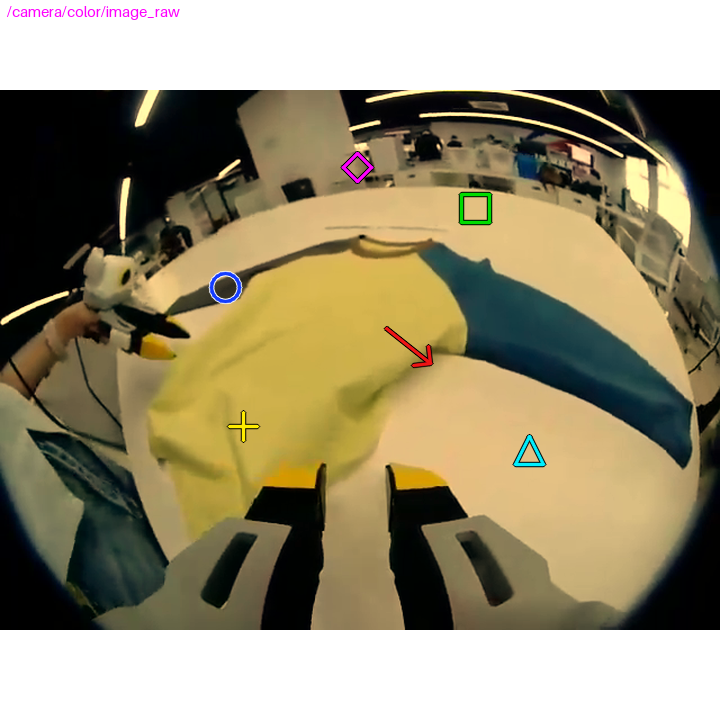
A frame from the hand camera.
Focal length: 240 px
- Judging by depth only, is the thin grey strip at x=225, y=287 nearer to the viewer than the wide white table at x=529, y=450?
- No.
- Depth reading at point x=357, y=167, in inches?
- 76.5 in.
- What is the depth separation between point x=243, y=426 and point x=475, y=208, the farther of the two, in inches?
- 11.6 in.
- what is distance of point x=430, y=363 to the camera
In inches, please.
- 6.9 in.
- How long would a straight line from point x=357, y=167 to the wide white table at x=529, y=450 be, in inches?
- 111.1 in.
